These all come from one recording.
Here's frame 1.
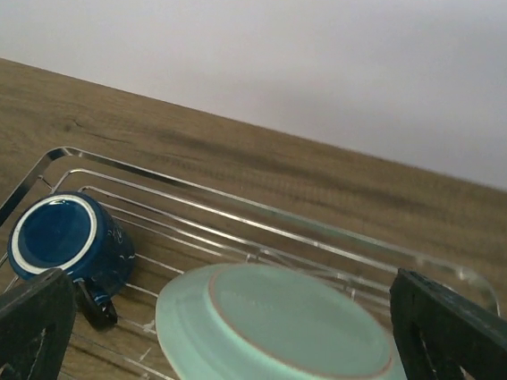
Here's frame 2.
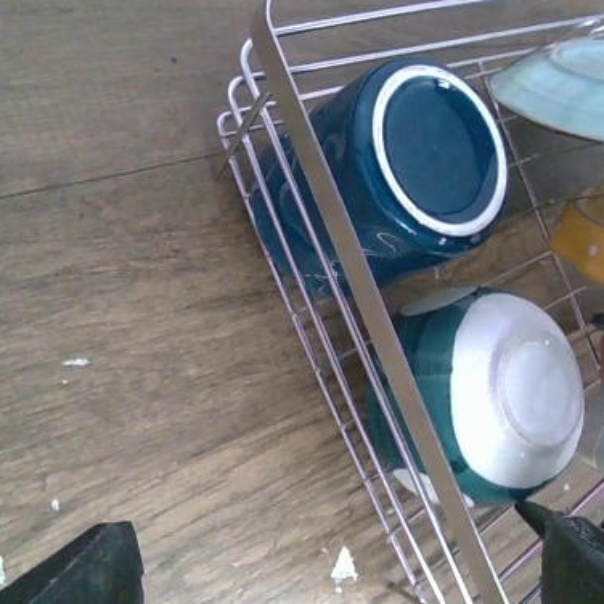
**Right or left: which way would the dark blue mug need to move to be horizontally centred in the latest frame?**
left

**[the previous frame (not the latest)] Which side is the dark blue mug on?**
left

